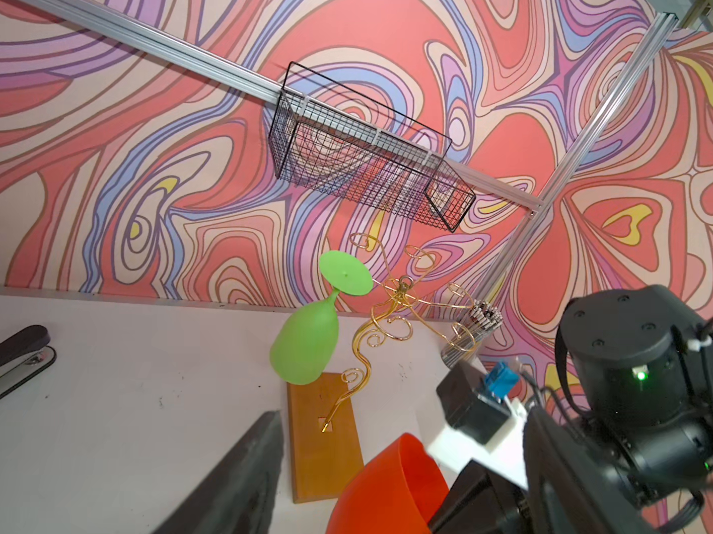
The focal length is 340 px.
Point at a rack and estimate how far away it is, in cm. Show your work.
Location: (354, 150)
Edge pixels: (354, 201), (391, 107)
Span in pixels = √((391 - 354)² + (201 - 107)²) = 101 px
Actual span ≈ 21.1 cm
Distance from the camera = focal length × actual span / span in pixels = 340 × 21.1 / 101 = 71.0 cm
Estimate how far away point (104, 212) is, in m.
0.592
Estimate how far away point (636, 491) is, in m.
0.211
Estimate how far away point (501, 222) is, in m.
1.014
